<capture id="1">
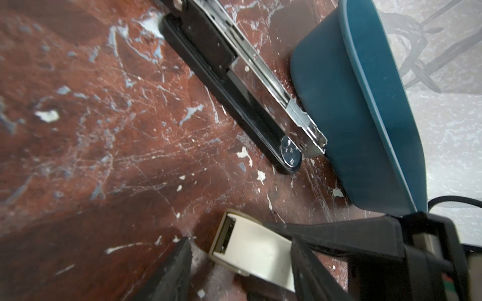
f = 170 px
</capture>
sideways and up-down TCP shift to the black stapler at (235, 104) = left: 0 inches / up: 2 inches
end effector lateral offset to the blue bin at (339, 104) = right: 4 inches
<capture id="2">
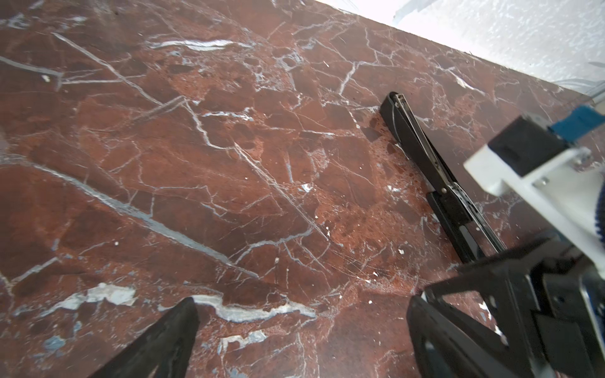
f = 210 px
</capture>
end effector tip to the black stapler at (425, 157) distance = 10 inches
